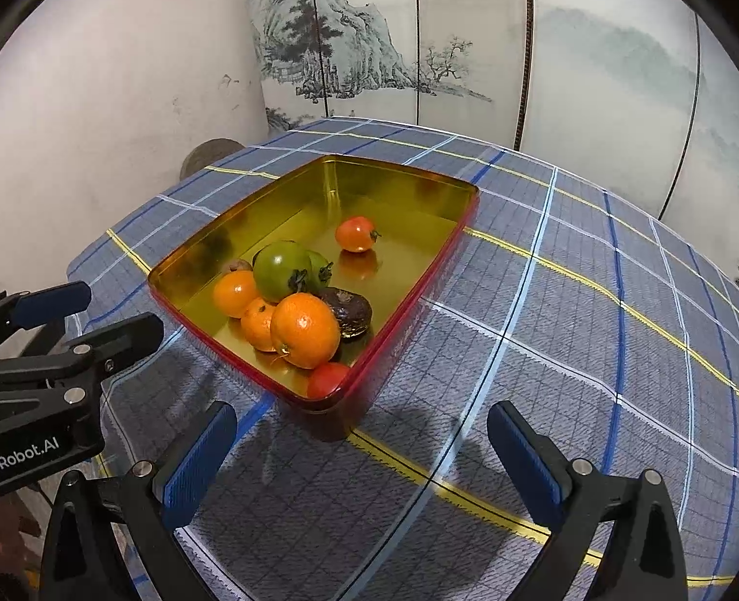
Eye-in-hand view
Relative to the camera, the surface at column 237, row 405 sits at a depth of 16.3 cm.
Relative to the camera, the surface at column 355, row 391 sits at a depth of 12.9 cm.
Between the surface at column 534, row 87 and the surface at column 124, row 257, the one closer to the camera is the surface at column 124, row 257.
